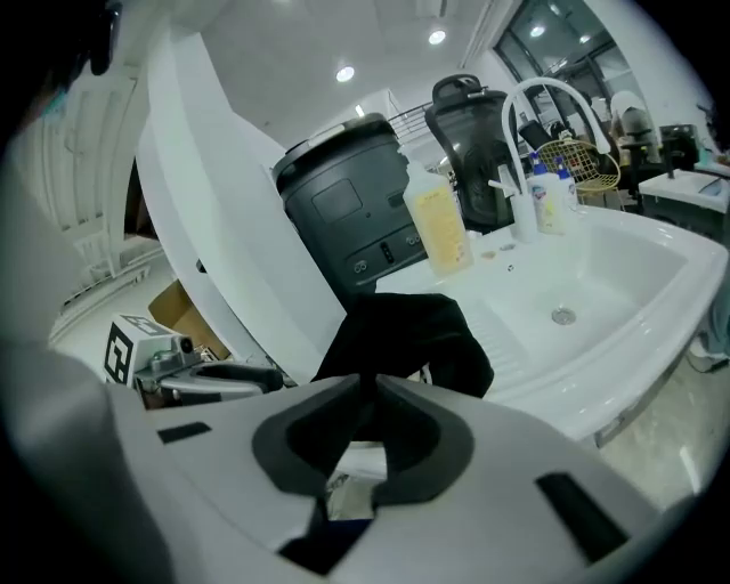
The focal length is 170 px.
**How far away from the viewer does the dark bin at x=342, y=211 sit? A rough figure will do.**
In this image, the depth of the dark bin at x=342, y=211 is roughly 59 centimetres.

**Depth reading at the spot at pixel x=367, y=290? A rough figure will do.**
The spot at pixel x=367, y=290 appears at a camera distance of 69 centimetres.

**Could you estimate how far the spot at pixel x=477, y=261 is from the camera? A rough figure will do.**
Measured from the camera, the spot at pixel x=477, y=261 is 38 centimetres away.

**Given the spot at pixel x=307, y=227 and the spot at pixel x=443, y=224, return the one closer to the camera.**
Comparing the spot at pixel x=307, y=227 and the spot at pixel x=443, y=224, the smaller distance from the camera belongs to the spot at pixel x=443, y=224.

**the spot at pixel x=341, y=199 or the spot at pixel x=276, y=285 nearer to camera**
Checking the spot at pixel x=341, y=199 against the spot at pixel x=276, y=285, the one with less depth is the spot at pixel x=276, y=285.

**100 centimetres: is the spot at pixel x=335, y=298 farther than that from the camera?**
no

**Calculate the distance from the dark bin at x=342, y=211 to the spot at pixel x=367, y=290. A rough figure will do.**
The vector from the dark bin at x=342, y=211 to the spot at pixel x=367, y=290 has a length of 32 centimetres.

